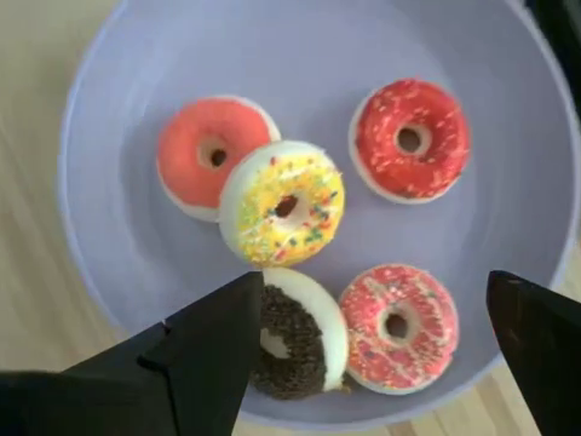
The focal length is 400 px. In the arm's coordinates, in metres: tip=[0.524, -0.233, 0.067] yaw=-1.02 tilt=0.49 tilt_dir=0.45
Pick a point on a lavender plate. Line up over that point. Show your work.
Lavender plate: pixel (314, 55)
Going straight down, the gripper lands at: (365, 282)
Offset right in the image ≈ -0.022 m
Offset up in the image ≈ 0.097 m
Image right, in the arm's axes = (cos(yaw), sin(yaw)) = (cos(-1.02), sin(-1.02)) = (0.523, -0.852)
Image up, in the arm's axes = (-sin(yaw), cos(yaw)) = (0.852, 0.523)
Move = offset right * image right + offset up * image up = -0.022 * (0.523, -0.852) + 0.097 * (0.852, 0.523) = (0.071, 0.069) m
Goal = tip + move = (0.524, -0.233) + (0.071, 0.069) = (0.595, -0.164) m
Length of the move = sqrt(0.071^2 + 0.069^2) = 0.099 m
Already lined up (within 0.02 m)? 0.099 >= 0.02, so no
